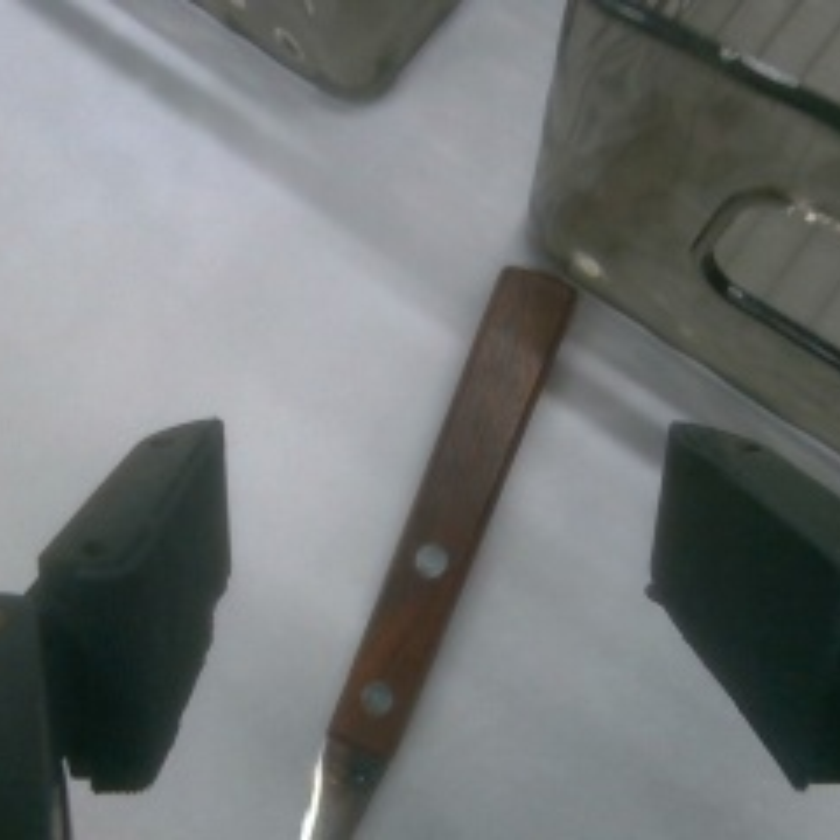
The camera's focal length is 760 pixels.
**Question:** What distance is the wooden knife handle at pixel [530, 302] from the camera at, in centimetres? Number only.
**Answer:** 15.1

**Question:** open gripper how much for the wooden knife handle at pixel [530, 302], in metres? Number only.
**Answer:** 0.013

